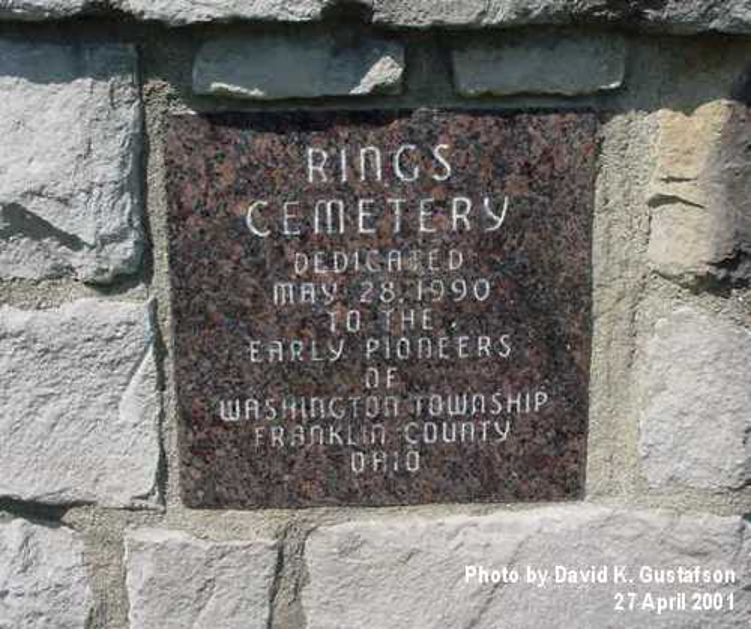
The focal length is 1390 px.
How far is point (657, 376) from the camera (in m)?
1.408
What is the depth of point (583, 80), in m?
1.349
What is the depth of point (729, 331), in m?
1.390
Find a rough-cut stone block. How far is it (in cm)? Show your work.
Position in the image: (298, 66)
Opposite edges: (194, 68), (403, 66)
Apparent size = √((403 - 194)² + (68 - 66)²) = 209 px
Real size ≈ 20.0 cm
Distance = focal length × real size / apparent size = 1390 × 20.0 / 209 = 133.0 cm
